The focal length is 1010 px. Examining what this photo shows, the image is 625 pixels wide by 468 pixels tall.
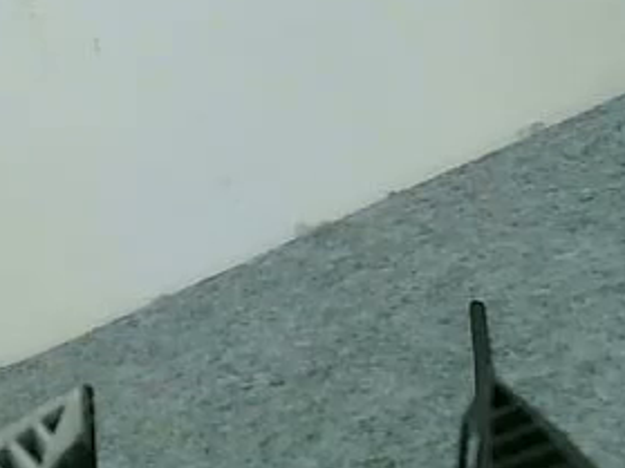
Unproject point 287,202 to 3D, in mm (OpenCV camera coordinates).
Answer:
(-12, -15, 495)

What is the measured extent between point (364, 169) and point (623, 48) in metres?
0.138

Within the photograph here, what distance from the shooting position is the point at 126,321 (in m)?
0.486

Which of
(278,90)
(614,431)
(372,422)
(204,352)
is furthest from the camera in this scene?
(278,90)

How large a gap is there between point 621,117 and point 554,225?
91 millimetres

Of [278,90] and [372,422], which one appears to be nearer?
[372,422]

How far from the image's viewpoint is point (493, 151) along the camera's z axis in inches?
19.99

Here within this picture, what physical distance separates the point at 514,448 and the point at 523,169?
15.03 inches

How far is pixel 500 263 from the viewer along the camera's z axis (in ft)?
1.380

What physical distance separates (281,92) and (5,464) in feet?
1.246

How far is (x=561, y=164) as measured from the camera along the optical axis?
475 millimetres

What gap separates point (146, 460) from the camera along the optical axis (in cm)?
38.6

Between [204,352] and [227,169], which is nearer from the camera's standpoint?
[204,352]

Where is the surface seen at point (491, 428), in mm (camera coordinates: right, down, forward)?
(20, 22, 115)

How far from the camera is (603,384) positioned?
0.341m

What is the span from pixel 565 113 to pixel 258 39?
0.160 m

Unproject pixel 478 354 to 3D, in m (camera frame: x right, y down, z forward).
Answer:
(0.059, 0.043, 0.370)

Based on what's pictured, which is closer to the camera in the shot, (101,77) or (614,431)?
(614,431)

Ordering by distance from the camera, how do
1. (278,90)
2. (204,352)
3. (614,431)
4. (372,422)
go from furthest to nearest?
(278,90), (204,352), (372,422), (614,431)

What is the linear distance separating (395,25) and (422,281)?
12.6 centimetres

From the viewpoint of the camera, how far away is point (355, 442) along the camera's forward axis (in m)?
0.355

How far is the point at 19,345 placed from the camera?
0.486 m

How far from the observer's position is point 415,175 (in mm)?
507
